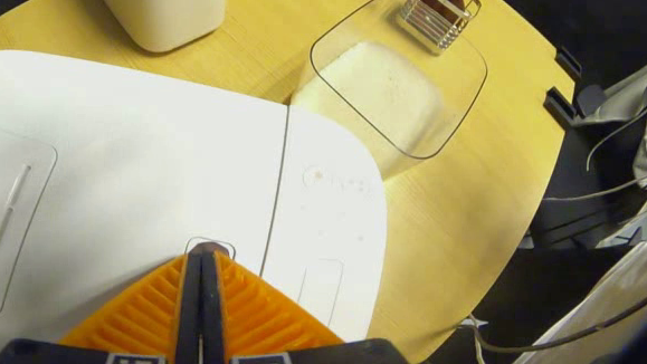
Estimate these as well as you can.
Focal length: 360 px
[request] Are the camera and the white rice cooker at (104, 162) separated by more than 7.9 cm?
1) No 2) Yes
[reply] 2
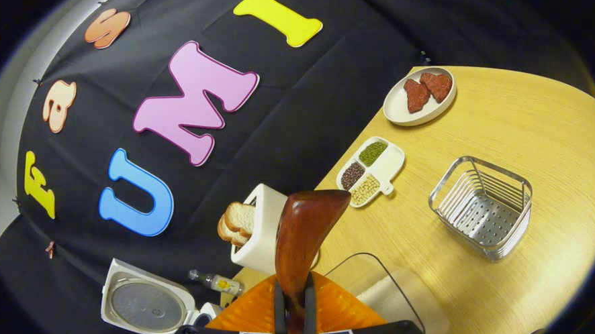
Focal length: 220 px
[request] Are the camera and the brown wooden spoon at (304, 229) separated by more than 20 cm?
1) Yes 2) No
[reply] 2
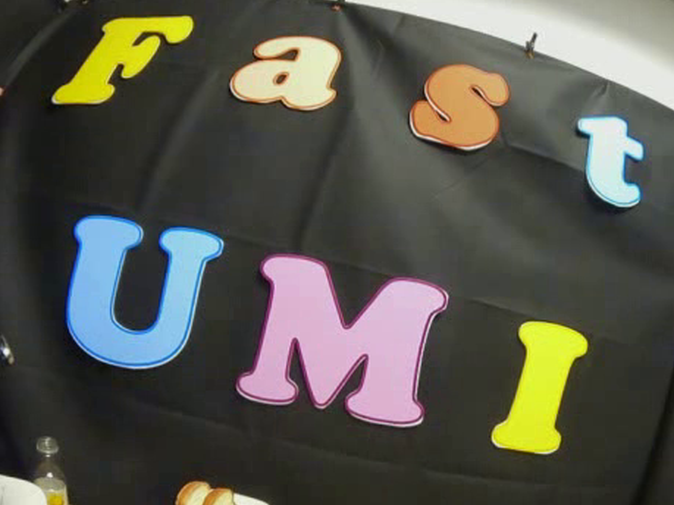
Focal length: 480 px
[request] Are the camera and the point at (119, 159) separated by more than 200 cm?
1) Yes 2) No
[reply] 2
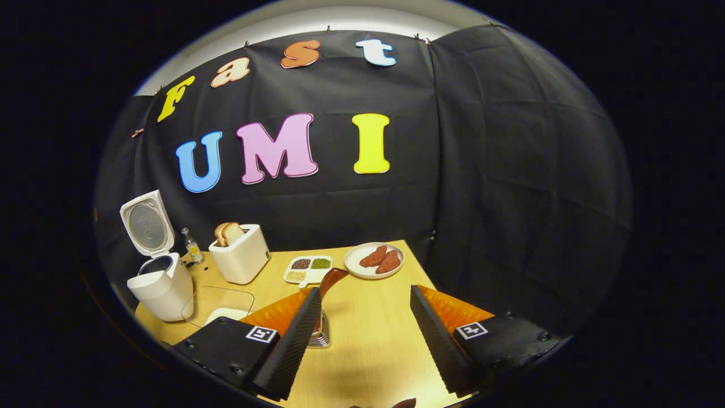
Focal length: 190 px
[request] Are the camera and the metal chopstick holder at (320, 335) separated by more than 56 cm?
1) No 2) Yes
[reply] 1
